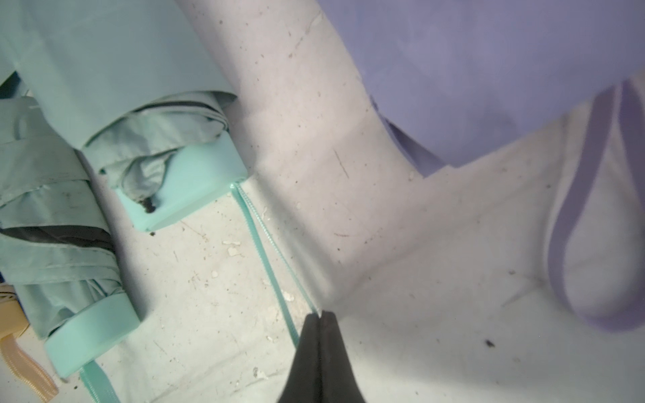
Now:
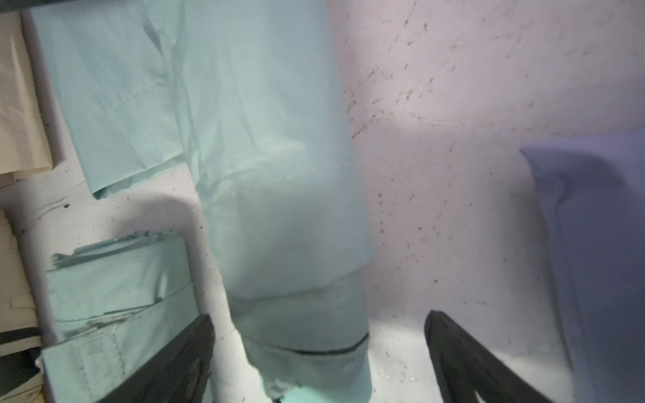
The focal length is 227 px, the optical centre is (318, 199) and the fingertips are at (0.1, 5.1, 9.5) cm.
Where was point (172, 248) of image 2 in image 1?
[26, 104]
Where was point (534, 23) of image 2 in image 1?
out of view
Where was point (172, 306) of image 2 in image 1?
[33, 144]
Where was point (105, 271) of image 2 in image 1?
out of view
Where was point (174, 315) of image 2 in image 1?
[38, 152]
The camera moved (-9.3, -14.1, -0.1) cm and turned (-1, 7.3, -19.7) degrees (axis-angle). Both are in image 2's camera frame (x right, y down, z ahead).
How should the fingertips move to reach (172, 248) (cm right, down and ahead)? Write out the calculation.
Same point in image 1: (26, 104)
Lens distortion: small
With the camera's turn undone = (26, 104) rotated by (1, -7.3, 19.7) degrees = (-5, -37)
Shift in y = -37 − 248 = -285 px
Pixels from centre = -37 − 199 = -236 px
Depth = (focal length × move down − pixels from centre × move ahead) ÷ shift = (227 × (-14.1) − (-236) × (-0.1)) ÷ (-285) = (-3200.7 − 23.6) ÷ (-285) = -3224.3 ÷ (-285) = 11.3 cm
Right of the camera = (x − centre x) × depth ÷ focal length = (172 − 318) × 11.3 ÷ 227 = -7.3 cm
Down from the camera = (y − centre y) × depth ÷ focal length = (248 − 199) × 11.3 ÷ 227 = 2.4 cm
Offset = (right, down, depth) − fingertips = (-7.3, 2.4, 11.3) − (0.1, 5.1, 9.5) = (-7.4, -2.7, 1.8) cm
Between the fingers? no
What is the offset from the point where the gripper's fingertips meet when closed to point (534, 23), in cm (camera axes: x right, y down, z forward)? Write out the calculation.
Same point in image 1: out of view, so can't triangulate
Depth ≈ 10.3 cm
Right of the camera ≈ 9.9 cm
Down from the camera ≈ -7.5 cm
Offset = (right, down, depth) − fingertips = (9.9, -7.5, 10.3) − (0.1, 5.1, 9.5) = (9.8, -12.6, 0.8) cm
Between the fingers? no
